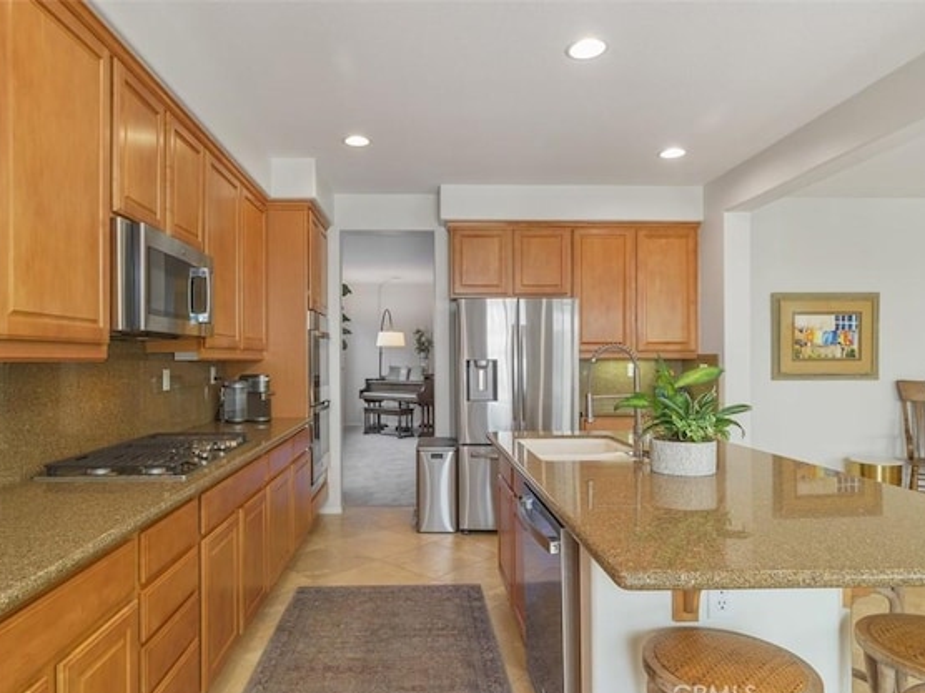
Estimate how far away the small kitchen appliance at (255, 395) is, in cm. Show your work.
Edge pixels: (254, 373), (258, 422)
Actual size: about 31.5 cm
Size in pixels = sqrt((258 - 254)^2 + (422 - 373)^2) = 49 px
Focal length: about 550 px
Distance = focal length * actual size / size in pixels = 550 * 31.5 / 49 = 353.6 cm
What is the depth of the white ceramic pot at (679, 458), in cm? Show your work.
Edge pixels: (649, 457), (717, 460)
Actual size: about 22.4 cm
Size in pixels = sqrt((717 - 649)^2 + (460 - 457)^2) = 68 px
Distance = focal length * actual size / size in pixels = 550 * 22.4 / 68 = 181.2 cm
